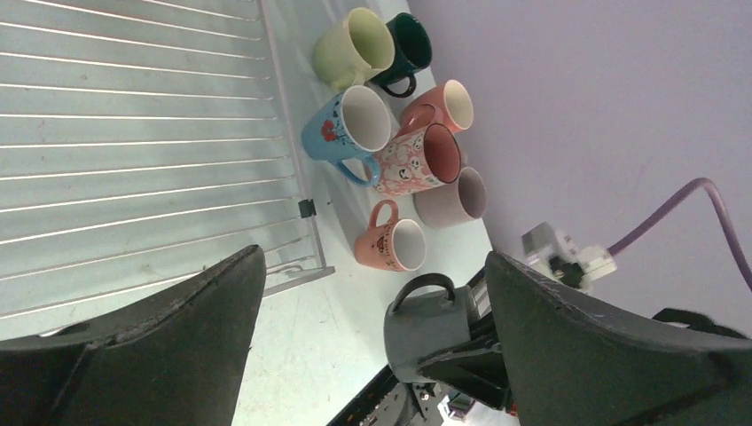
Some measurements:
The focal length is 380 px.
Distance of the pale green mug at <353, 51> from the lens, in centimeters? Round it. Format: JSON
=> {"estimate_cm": 49}
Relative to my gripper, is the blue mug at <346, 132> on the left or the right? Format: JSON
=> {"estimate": "left"}
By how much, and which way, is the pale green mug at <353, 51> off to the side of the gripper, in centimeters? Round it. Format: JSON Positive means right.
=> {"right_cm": -3}
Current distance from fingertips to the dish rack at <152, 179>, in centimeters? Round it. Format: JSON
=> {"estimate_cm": 33}
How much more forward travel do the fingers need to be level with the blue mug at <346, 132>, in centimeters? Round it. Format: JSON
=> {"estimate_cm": 27}
